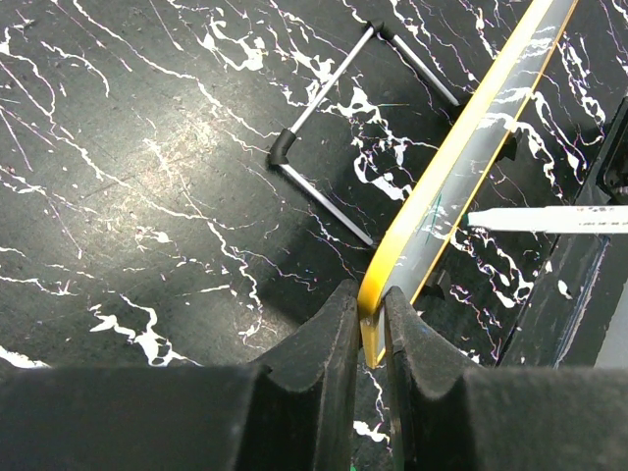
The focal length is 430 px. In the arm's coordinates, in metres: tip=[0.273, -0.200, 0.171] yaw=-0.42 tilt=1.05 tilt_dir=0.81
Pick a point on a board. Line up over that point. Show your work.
Board: pixel (533, 34)
Spot straight below the gripper: (256, 283)
Gap right in the picture ≈ 0.037 m
Gap up in the picture ≈ 0.084 m
Picture right, in the arm's axes = (cos(yaw), sin(yaw)) = (cos(-0.42), sin(-0.42)) = (0.913, -0.408)
Picture up, in the arm's axes = (-sin(yaw), cos(yaw)) = (0.408, 0.913)
Move = gap right × picture right + gap up × picture up = 0.037 × (0.913, -0.408) + 0.084 × (0.408, 0.913) = (0.068, 0.062) m
Goal = tip + move = (0.273, -0.200) + (0.068, 0.062) = (0.341, -0.138) m
Distance to move = √(0.068² + 0.062²) = 0.092 m
Lined up to begin with (within 0.02 m)? 0.092 ≥ 0.02, so no
